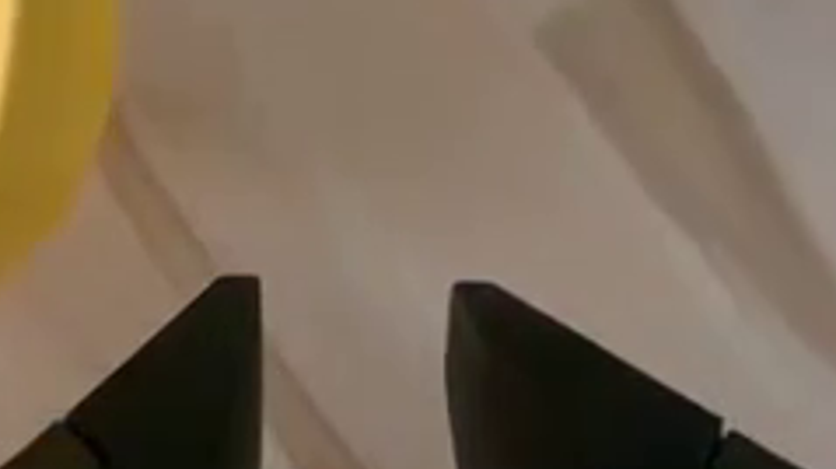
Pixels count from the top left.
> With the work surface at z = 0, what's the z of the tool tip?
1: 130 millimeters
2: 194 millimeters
1: 130 millimeters
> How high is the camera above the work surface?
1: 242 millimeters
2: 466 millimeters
1: 242 millimeters
